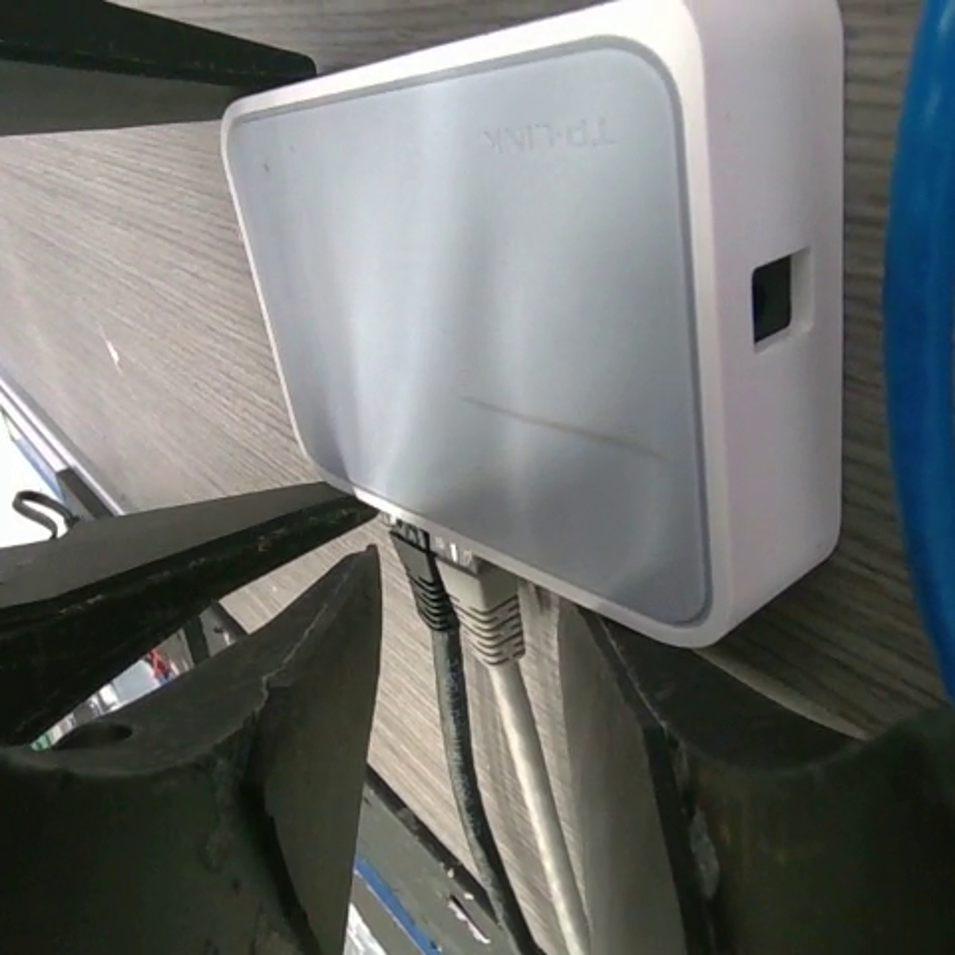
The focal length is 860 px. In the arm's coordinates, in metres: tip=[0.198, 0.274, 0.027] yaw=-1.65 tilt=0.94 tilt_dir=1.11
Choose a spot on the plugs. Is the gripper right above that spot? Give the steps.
Plugs: at (456, 589)
Spot straight below the gripper: (477, 569)
Offset right in the picture ≈ -0.007 m
Offset up in the picture ≈ -0.010 m
Picture right, in the arm's axes = (cos(yaw), sin(yaw)) = (cos(-1.65), sin(-1.65)) = (-0.079, -0.997)
Picture up, in the arm's axes = (-sin(yaw), cos(yaw)) = (0.997, -0.079)
Move = offset right × picture right + offset up × picture up = -0.007 × (-0.079, -0.997) + (-0.010) × (0.997, -0.079) = (-0.009, 0.008) m
Goal = tip + move = (0.198, 0.274) + (-0.009, 0.008) = (0.189, 0.282) m
Length of the move = √((-0.009)² + 0.008²) = 0.012 m
Lined up (within 0.02 m)? 0.012 < 0.02, so yes
